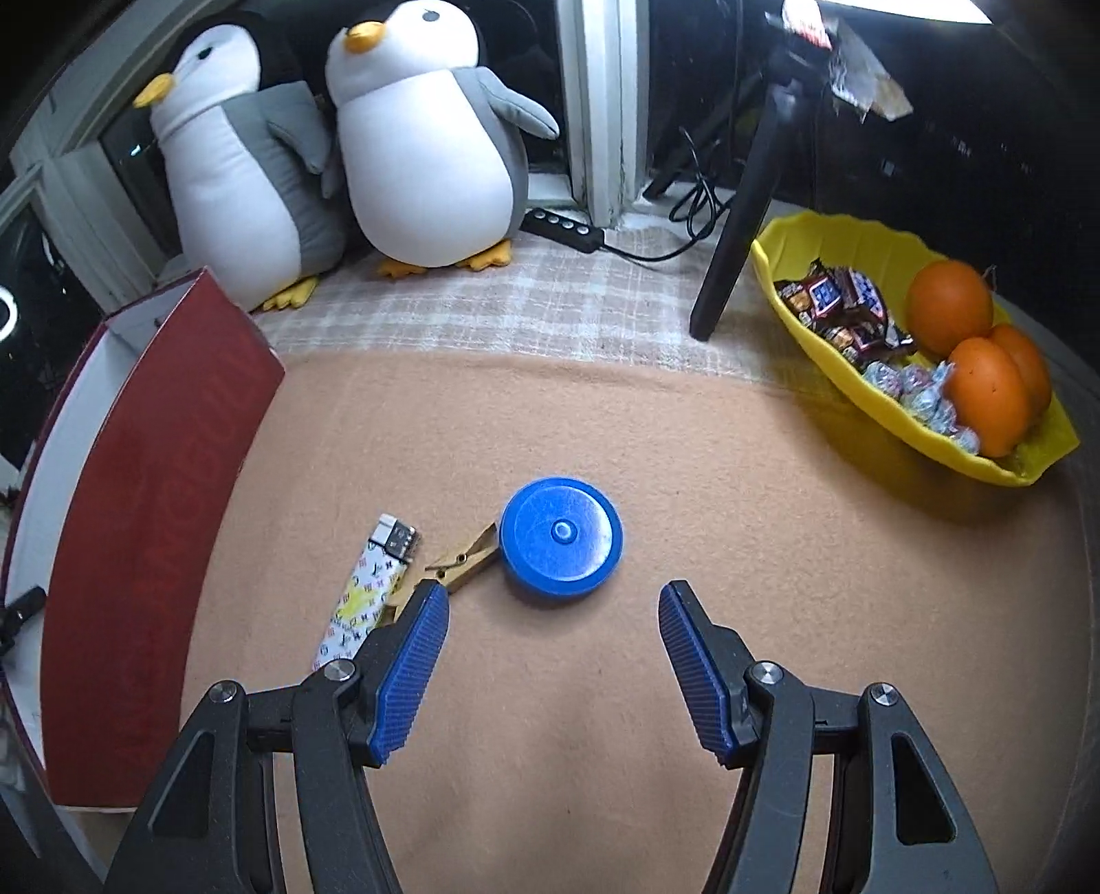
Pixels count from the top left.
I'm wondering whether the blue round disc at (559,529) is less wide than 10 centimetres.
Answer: yes
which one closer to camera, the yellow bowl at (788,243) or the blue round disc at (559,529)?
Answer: blue round disc
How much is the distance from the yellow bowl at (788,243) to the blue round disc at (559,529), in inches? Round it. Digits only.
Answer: 9
